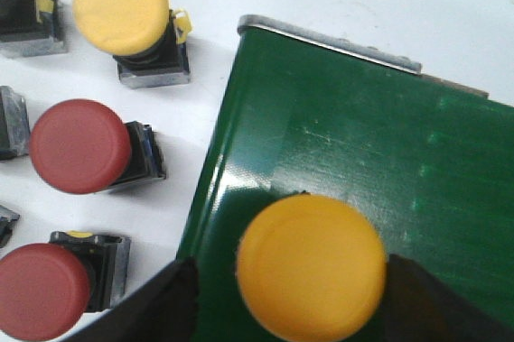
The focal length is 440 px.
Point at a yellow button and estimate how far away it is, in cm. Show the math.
Position in the image: (312, 255)
Opposite edges: (237, 270), (385, 270)
Size in pixels = 385 − 237 = 148 px
Physical size ≈ 4.2 cm
Depth = focal length × physical size / size in pixels = 440 × 4.2 / 148 = 12.5 cm
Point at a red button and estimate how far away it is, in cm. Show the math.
Position in the image: (45, 287)
Opposite edges: (45, 244), (45, 339)
Size in pixels = 339 − 244 = 95 px
Physical size ≈ 3.7 cm
Depth = focal length × physical size / size in pixels = 440 × 3.7 / 95 = 17.1 cm
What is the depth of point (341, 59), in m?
0.19
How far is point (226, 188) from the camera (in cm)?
18.6
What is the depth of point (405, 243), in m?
0.19
